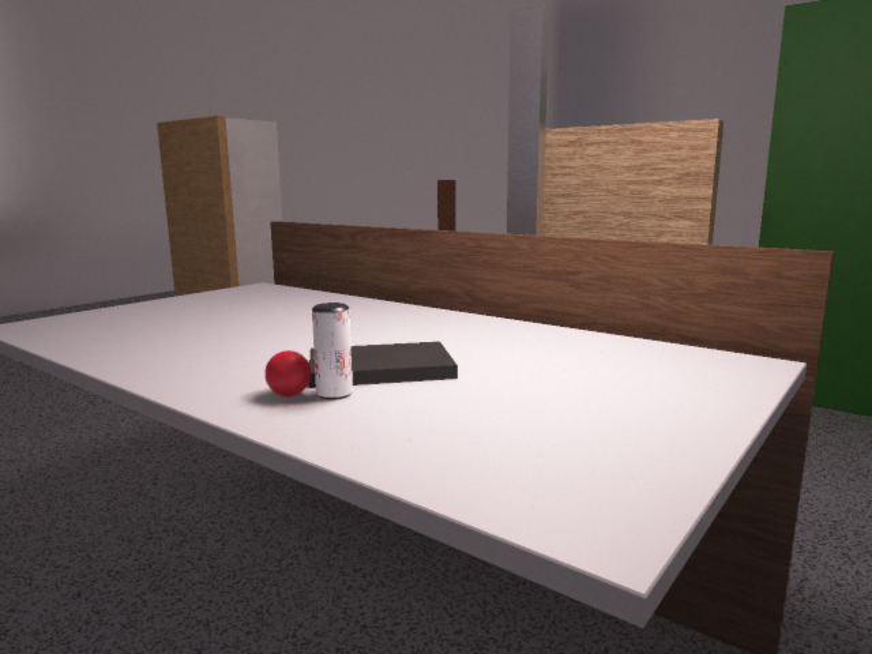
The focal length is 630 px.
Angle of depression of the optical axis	13°
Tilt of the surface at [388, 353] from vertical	90°
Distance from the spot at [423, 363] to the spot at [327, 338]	182mm
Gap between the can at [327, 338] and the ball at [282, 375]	7mm
